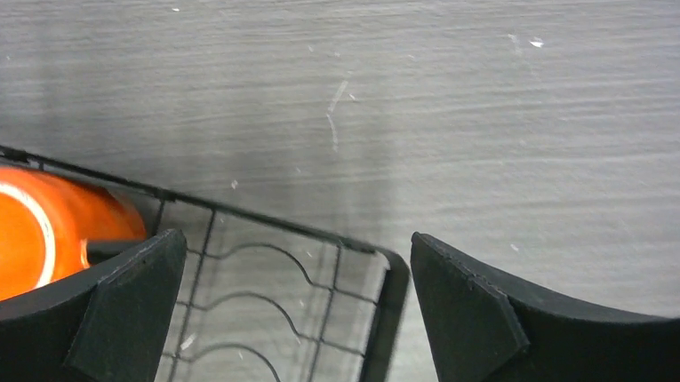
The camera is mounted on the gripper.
Identify whether the orange mug at x=13, y=218 is left or right of the gripper in the image.
left
How far forward until the jaws are level with the orange mug at x=13, y=218 (centimetres)? Roughly is fine.
2 cm
